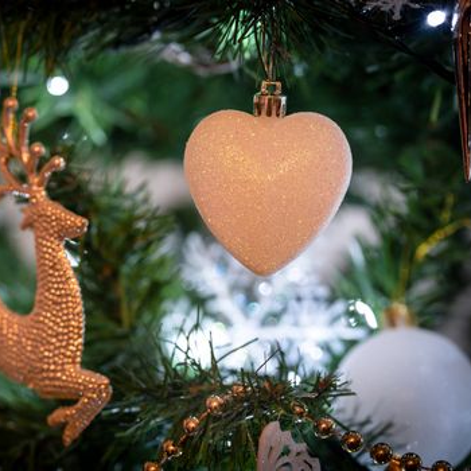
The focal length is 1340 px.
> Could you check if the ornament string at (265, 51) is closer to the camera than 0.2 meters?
No.
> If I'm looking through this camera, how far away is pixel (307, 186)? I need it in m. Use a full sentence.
In camera coordinates, pixel (307, 186) has a depth of 0.436 meters.
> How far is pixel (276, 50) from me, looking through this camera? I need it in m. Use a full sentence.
In this image, the depth of pixel (276, 50) is roughly 0.437 meters.
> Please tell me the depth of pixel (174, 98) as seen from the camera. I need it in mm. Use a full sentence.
Pixel (174, 98) sits 705 millimeters from the camera.
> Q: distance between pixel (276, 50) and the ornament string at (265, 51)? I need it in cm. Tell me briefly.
Straight-line distance, pixel (276, 50) to the ornament string at (265, 51): 0.8 centimeters.
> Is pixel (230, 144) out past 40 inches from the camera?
No.
